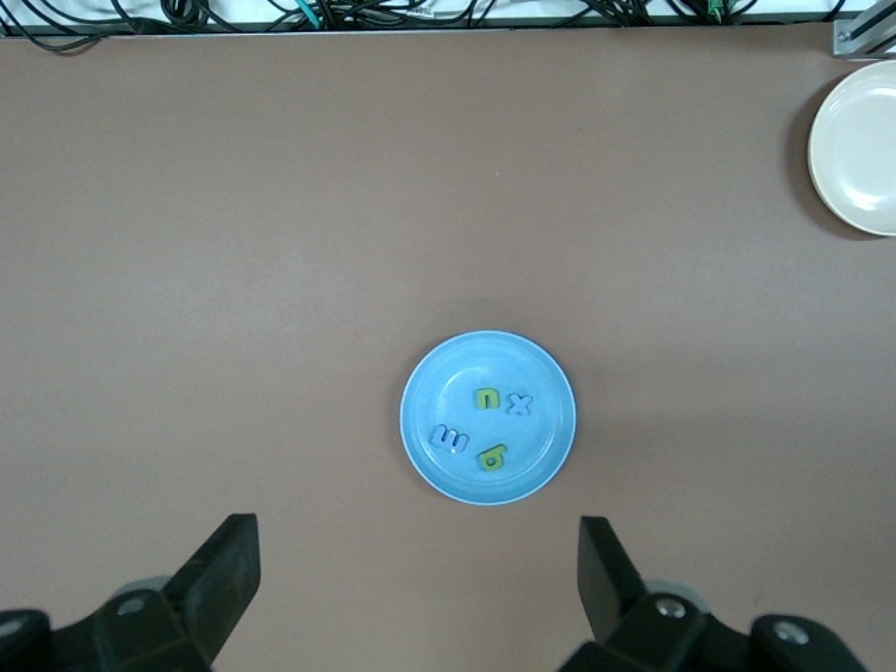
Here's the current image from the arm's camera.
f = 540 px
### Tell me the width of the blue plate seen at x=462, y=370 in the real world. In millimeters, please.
201

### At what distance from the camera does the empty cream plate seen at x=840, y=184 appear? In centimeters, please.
63.1

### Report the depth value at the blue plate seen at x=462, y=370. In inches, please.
25.0

